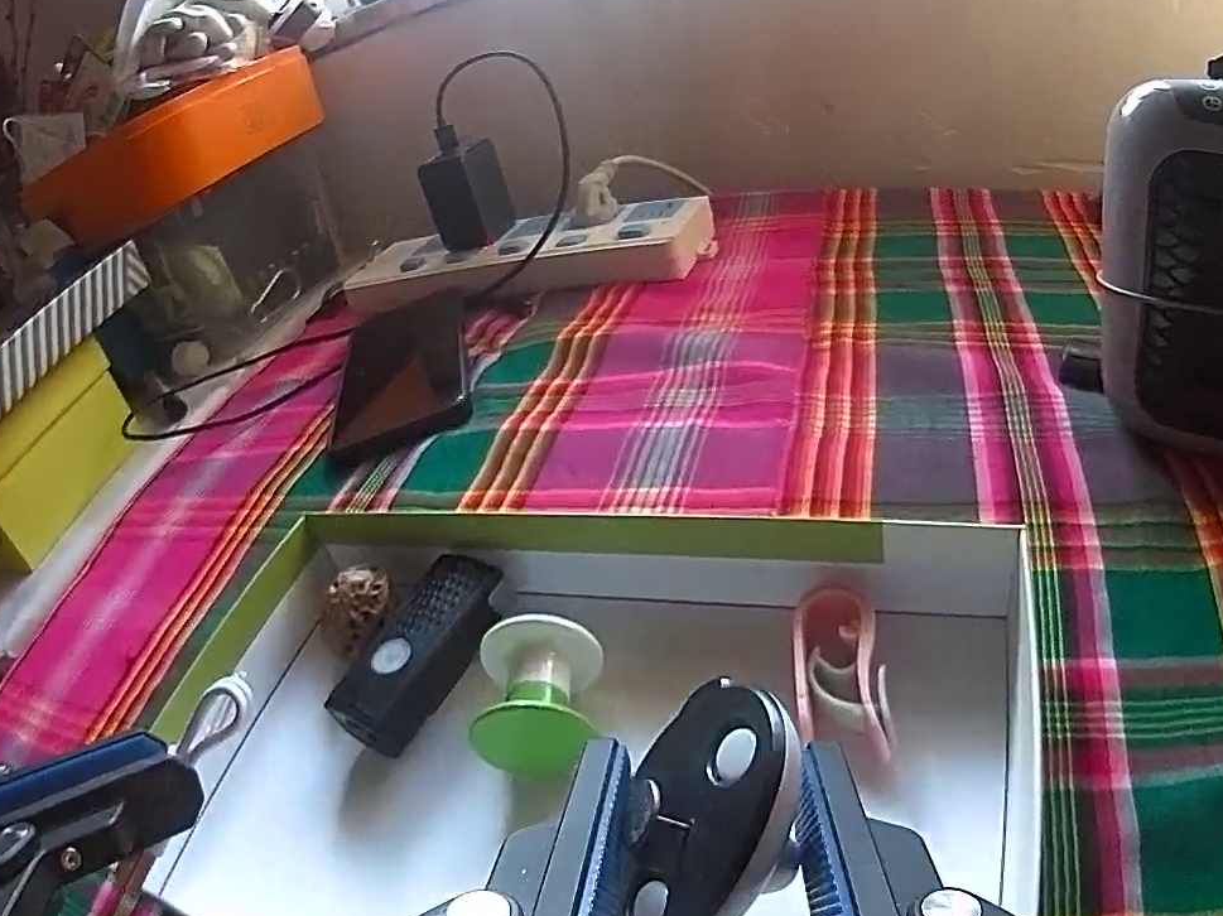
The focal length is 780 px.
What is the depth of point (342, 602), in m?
0.23
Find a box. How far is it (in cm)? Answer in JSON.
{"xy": [319, 845], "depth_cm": 19.6}
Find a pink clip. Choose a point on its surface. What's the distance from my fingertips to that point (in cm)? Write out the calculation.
Where the fingertips would meet: at (710, 783), depth ≈ 12.9 cm
Pink clip: at (838, 680), depth ≈ 19.2 cm
Forward = object depth - fingertip depth = 19.2 - 12.9 = 6.3 cm
Right of the fingertips ≈ 3.3 cm
Down from the fingertips ≈ -0.8 cm
Distance = √(forward² + right² + down²) = √(6.3² + 3.3² + (-0.8)²) = 7.2 cm
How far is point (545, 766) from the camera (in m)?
0.20
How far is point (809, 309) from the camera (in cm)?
36.5
